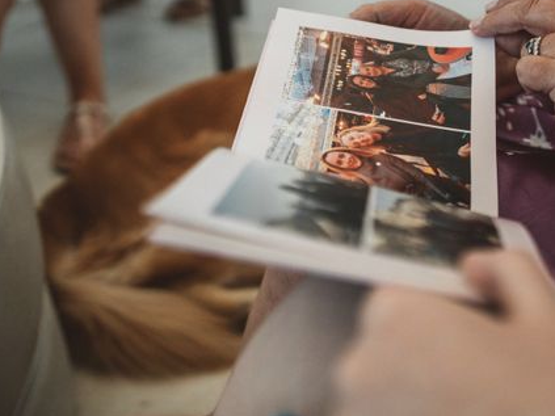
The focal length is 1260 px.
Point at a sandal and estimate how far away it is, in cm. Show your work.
Location: (80, 134)
Edges: (58, 171), (99, 101)
Apparent span = √((99 - 58)² + (171 - 101)²) = 81 px
Actual span ≈ 14.5 cm
Distance from the camera = focal length × actual span / apparent span = 1260 × 14.5 / 81 = 225.6 cm
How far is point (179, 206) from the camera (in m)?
0.926
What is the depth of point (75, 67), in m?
2.332
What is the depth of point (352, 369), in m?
0.843
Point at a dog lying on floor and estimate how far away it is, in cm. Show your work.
Location: (120, 259)
Edges: (133, 374), (164, 96)
Apparent span = √((164 - 133)² + (374 - 96)²) = 280 px
Actual span ≈ 39.2 cm
Distance from the camera = focal length × actual span / apparent span = 1260 × 39.2 / 280 = 176.4 cm
